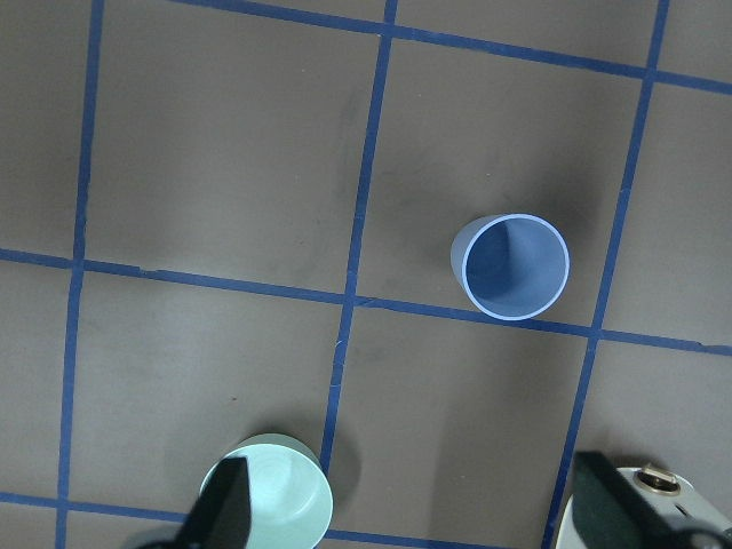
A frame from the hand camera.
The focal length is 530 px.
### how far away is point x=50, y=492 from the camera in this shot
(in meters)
0.509 m

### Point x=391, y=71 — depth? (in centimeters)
45.7 cm

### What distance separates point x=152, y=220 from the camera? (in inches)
18.5 in

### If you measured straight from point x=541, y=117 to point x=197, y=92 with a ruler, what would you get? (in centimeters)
29.9 cm

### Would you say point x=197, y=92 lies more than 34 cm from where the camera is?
yes

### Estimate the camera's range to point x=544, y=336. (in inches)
19.8 in

